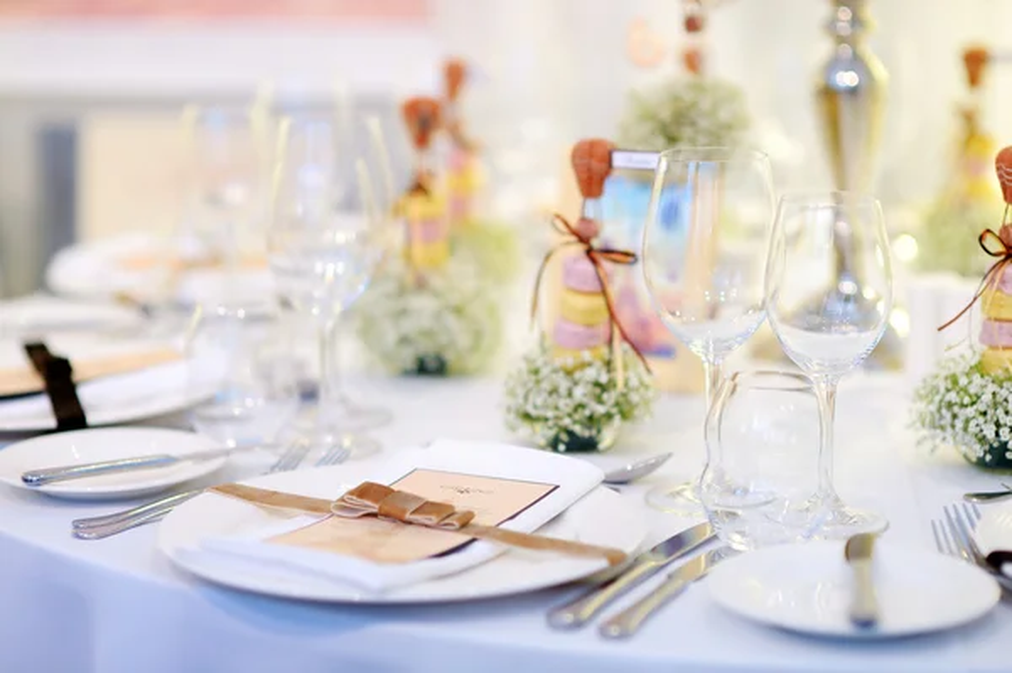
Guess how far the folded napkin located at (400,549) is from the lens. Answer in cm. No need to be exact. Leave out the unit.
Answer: 110
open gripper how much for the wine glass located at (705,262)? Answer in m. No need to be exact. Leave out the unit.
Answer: 0.08
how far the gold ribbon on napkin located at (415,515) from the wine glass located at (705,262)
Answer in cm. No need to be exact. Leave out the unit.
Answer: 26
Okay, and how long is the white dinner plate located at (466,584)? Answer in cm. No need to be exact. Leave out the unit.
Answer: 27
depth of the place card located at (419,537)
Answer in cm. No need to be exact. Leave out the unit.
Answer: 112
